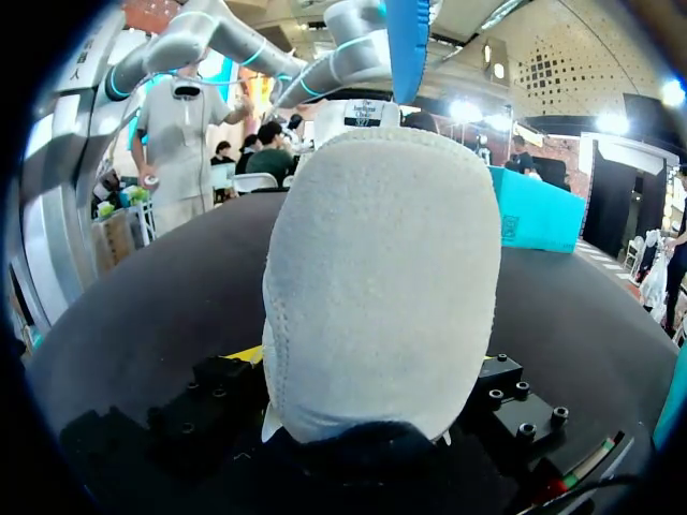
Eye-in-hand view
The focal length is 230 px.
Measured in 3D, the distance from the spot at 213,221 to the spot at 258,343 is sixteen inches.
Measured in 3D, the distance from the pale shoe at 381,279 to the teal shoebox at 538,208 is eighteen inches.
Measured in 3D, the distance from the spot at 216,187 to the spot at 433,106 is two hundred twenty-one inches.
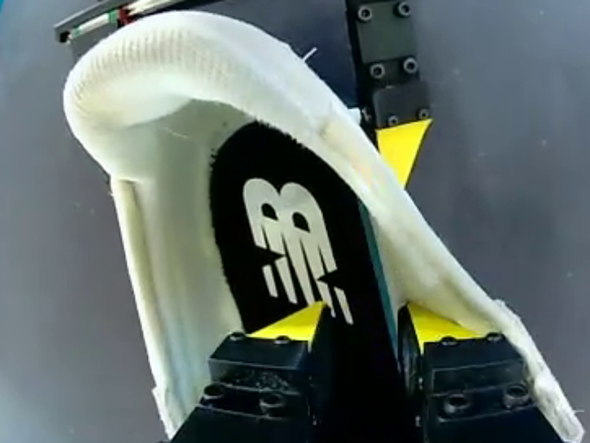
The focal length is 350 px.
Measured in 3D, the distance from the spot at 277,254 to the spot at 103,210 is five inches.
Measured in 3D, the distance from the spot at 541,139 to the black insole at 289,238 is six inches.
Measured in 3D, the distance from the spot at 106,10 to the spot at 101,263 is five inches.
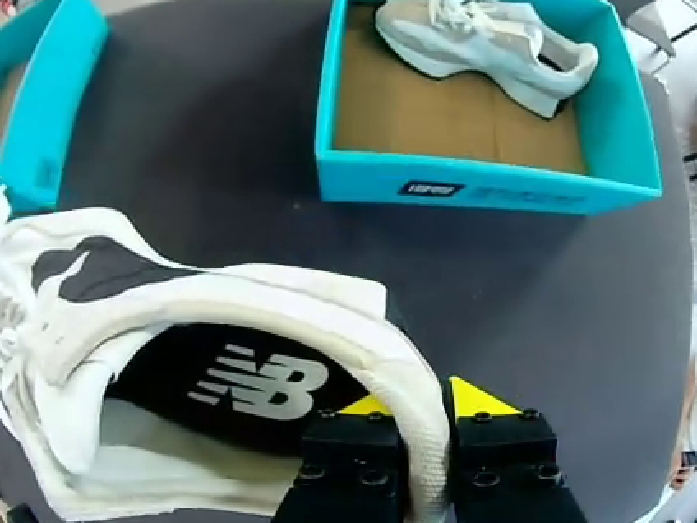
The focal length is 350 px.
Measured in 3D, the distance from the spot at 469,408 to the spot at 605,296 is eighteen inches.
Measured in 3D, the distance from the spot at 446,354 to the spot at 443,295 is three inches.
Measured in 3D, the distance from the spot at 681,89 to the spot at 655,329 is ninety-two inches.
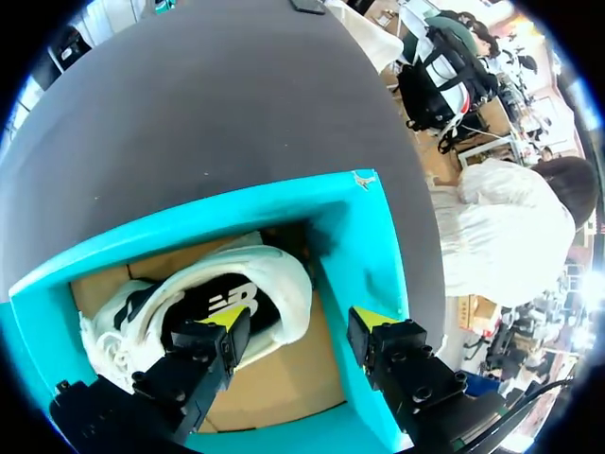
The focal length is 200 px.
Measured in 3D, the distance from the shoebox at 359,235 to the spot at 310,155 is six inches.
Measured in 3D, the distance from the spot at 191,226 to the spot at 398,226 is ten inches.
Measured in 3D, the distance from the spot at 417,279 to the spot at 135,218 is sixteen inches.
